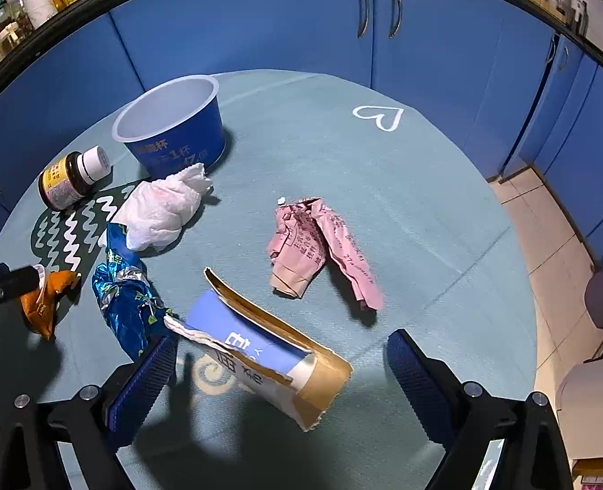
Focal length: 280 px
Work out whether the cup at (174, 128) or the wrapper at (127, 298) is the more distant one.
cup
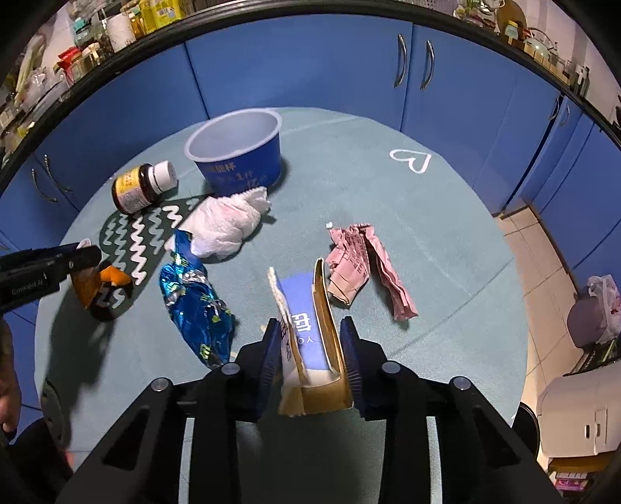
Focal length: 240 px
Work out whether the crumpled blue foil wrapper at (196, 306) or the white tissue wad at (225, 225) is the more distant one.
white tissue wad
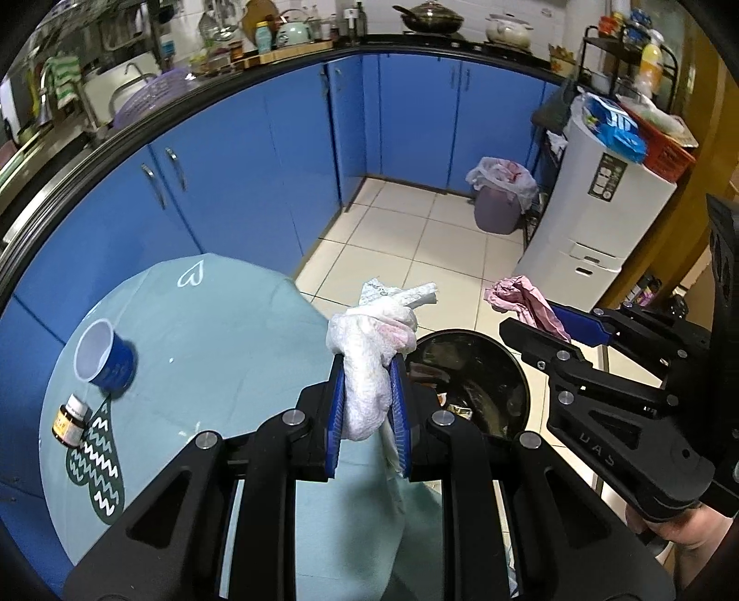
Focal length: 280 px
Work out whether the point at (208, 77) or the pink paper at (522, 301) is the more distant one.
point at (208, 77)
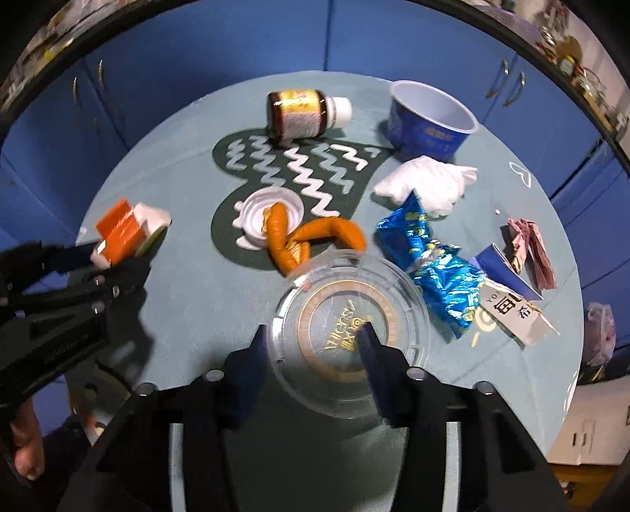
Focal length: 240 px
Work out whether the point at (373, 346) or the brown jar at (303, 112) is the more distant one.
brown jar at (303, 112)
